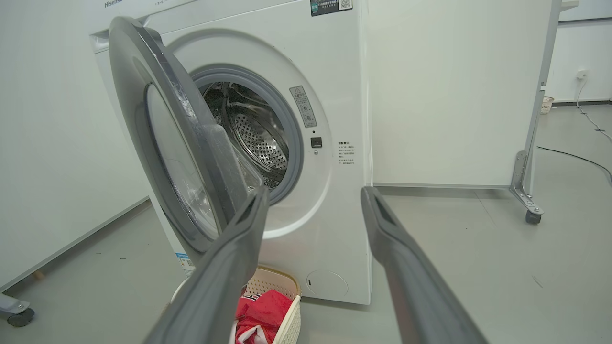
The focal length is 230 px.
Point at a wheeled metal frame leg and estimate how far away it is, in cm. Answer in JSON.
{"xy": [517, 189], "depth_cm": 97.2}
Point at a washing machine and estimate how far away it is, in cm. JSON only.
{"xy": [234, 77], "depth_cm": 44.4}
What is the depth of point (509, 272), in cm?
68.5
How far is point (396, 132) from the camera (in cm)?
100.1
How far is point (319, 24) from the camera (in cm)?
36.1
